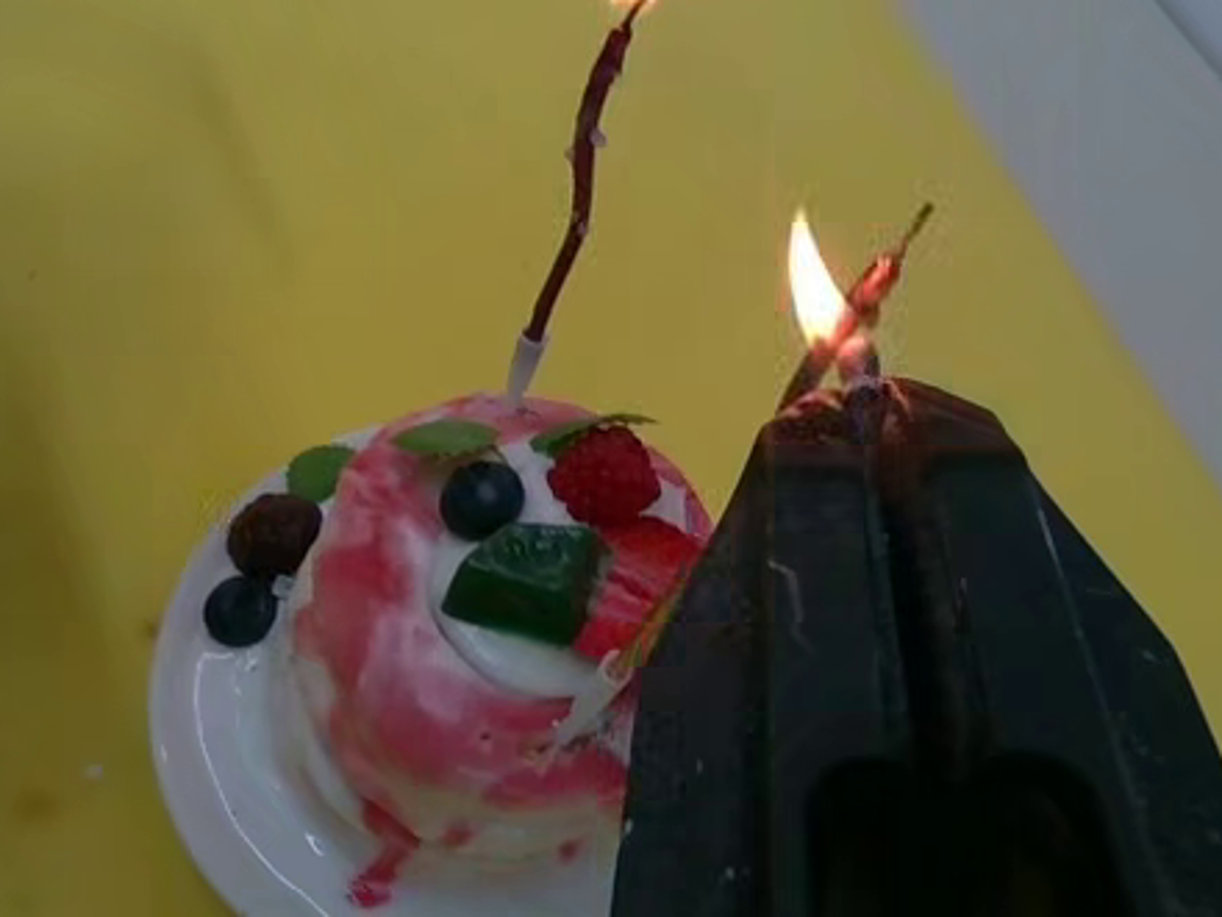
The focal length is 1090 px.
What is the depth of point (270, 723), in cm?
21.4
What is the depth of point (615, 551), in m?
0.19
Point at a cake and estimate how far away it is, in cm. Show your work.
Pixel: (445, 637)
Endpoints: (469, 863), (508, 401)
Size in pixels = √((508 − 469)² + (863 − 401)²) = 464 px
Actual size ≈ 8.4 cm
Depth = focal length × actual size / size in pixels = 1090 × 8.4 / 464 = 19.7 cm
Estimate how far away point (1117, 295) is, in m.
0.46
